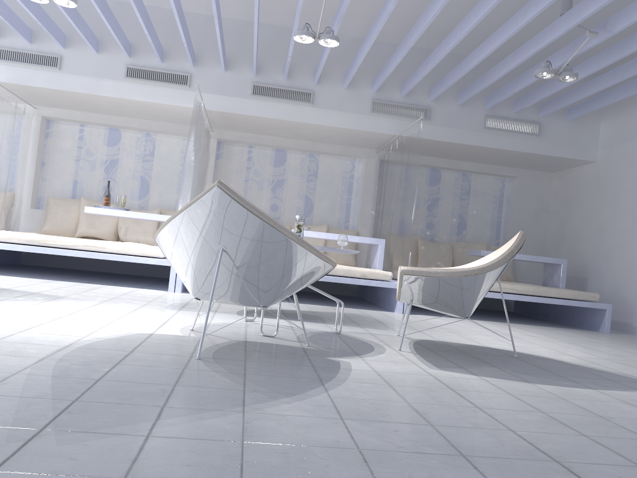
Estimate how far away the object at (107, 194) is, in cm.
609.5
